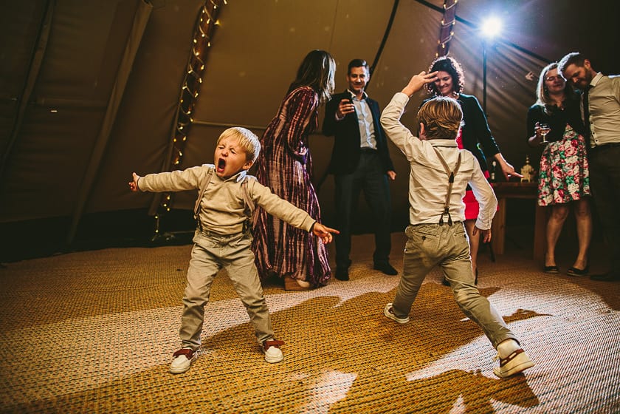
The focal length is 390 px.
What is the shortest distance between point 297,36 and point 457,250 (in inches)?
80.5

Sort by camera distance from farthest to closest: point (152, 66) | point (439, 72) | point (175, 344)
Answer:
1. point (152, 66)
2. point (439, 72)
3. point (175, 344)

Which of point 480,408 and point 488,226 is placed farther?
point 488,226

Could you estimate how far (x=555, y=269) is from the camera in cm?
268

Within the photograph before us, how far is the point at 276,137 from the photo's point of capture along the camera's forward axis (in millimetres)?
2193

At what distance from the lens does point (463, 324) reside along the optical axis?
5.69ft

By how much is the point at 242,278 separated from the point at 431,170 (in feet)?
2.74

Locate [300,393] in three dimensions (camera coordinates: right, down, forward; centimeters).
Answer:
(-3, 56, 116)

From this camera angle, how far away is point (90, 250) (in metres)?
2.98

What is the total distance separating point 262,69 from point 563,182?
2.24 meters

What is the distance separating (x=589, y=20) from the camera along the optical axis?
12.0 ft

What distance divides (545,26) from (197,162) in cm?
334

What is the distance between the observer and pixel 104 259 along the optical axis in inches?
109

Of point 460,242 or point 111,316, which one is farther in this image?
point 111,316

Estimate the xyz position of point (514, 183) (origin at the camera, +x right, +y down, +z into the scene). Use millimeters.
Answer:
(1607, -183, 3057)

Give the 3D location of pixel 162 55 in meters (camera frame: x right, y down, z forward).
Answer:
(-0.98, -1.01, 2.59)

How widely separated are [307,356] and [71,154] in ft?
7.38

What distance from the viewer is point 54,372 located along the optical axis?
1.24 metres

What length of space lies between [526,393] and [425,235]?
60 centimetres

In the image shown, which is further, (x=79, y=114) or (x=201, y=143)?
(x=201, y=143)

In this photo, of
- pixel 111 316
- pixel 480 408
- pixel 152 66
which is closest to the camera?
pixel 480 408

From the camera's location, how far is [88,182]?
2.77 meters

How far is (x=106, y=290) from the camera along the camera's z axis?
6.92 ft
